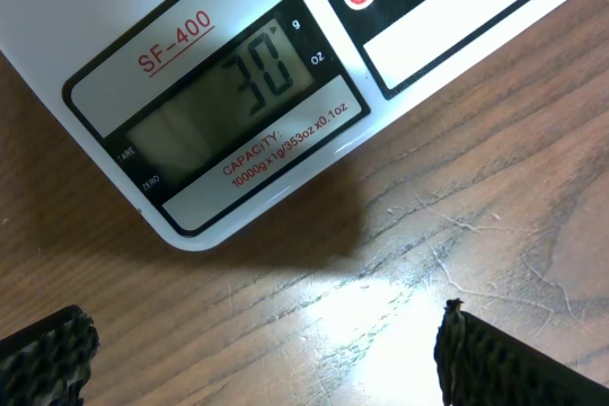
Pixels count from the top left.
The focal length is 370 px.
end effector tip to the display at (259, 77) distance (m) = 0.069
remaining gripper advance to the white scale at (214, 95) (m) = 0.034
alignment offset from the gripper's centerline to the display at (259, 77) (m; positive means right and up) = (-0.002, 0.059)
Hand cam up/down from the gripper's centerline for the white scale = up
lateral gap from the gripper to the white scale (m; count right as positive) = -0.014
